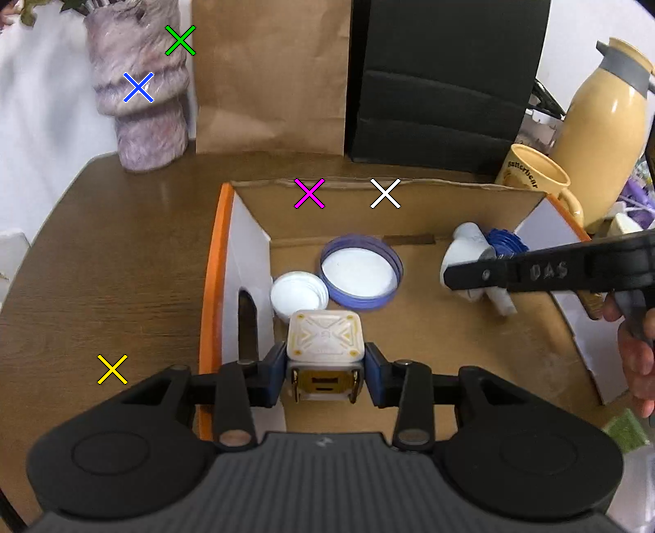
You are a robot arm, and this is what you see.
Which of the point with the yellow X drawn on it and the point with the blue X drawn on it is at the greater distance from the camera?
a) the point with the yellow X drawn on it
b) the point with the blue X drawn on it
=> b)
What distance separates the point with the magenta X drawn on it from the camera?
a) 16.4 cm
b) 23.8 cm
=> b)
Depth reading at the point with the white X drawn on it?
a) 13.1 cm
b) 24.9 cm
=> b)
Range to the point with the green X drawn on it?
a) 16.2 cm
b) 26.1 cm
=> b)
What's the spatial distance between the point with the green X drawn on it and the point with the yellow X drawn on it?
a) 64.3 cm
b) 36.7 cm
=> b)
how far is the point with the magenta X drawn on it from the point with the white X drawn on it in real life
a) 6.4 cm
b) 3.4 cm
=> a)
